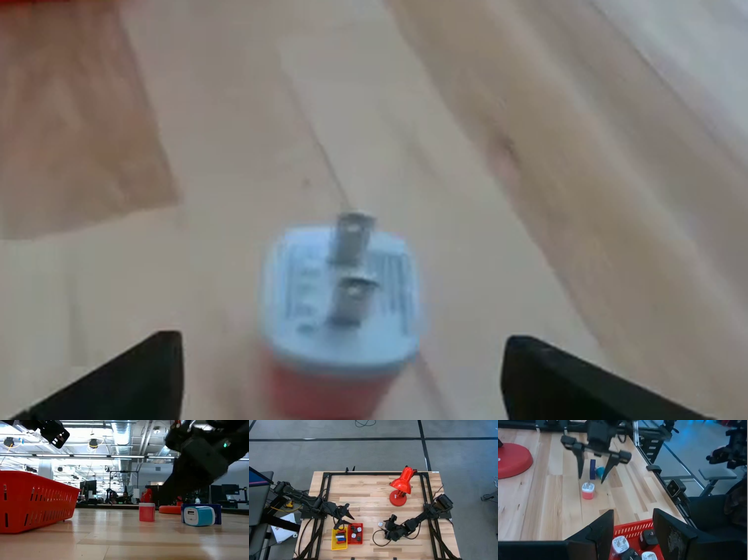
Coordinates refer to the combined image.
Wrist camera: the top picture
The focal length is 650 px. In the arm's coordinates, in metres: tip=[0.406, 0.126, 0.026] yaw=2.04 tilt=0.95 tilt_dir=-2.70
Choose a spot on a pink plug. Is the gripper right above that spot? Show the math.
Pink plug: pixel (337, 322)
Where the gripper would land: (344, 375)
Error right in the picture ≈ -0.002 m
Error up in the picture ≈ 0.010 m
Picture right, in the arm's axes = (cos(yaw), sin(yaw)) = (cos(2.04), sin(2.04)) = (-0.452, 0.892)
Picture up, in the arm's axes = (-sin(yaw), cos(yaw)) = (-0.892, -0.452)
Move = error right · picture right + error up · picture up = -0.002 · (-0.452, 0.892) + 0.010 · (-0.892, -0.452) = (-0.008, -0.006) m
Goal = tip + move = (0.406, 0.126) + (-0.008, -0.006) = (0.398, 0.120) m
Length of the move = √((-0.008)² + (-0.006)²) = 0.010 m
Lined up (within 0.02 m)? 0.010 < 0.02, so yes
